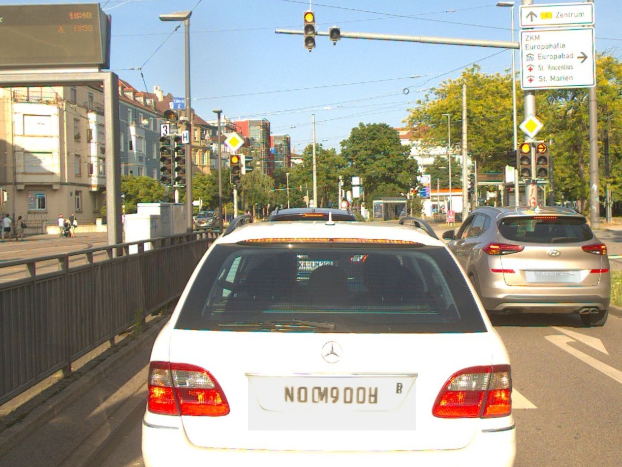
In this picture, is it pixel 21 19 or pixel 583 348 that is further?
pixel 583 348

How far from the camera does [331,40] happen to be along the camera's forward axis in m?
18.8

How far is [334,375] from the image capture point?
326 centimetres

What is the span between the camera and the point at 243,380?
3293mm

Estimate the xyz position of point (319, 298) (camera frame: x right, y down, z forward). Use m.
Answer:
(0.04, 0.27, 3.50)

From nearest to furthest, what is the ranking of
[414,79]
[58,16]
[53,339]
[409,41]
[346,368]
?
[346,368] < [53,339] < [58,16] < [409,41] < [414,79]

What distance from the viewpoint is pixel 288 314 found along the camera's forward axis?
3.46 meters

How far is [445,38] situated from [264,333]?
55.1 feet

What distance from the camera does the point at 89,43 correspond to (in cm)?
840

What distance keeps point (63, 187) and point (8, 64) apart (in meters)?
70.8

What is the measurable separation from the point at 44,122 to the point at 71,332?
238ft

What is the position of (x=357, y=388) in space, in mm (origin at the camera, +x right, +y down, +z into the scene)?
(208, 671, 3609)

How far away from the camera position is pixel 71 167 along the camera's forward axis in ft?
254

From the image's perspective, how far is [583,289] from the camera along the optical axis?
1038cm

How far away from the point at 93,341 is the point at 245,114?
53.3 ft

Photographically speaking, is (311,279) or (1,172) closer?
(311,279)

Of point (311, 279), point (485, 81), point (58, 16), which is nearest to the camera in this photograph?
point (311, 279)

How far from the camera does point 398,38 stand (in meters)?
19.1

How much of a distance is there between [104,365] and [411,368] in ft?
14.3

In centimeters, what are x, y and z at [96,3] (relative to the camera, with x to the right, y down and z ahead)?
(-219, -223, 811)

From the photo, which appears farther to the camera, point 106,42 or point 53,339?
point 106,42

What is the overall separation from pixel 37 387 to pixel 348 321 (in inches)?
131

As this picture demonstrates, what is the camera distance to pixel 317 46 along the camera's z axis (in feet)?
62.0
